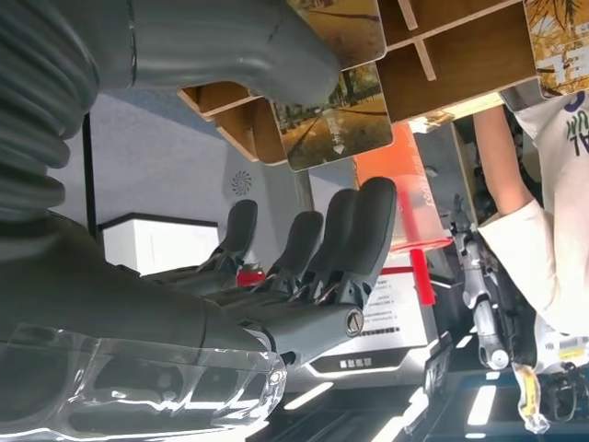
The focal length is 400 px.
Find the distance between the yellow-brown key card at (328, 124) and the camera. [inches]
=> 7.3 in
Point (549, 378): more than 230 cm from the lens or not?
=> no
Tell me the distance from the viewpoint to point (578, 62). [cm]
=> 14.2 cm
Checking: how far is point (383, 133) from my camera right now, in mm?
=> 179 mm
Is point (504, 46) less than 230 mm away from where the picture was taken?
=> yes
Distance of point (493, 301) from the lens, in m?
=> 1.724 m
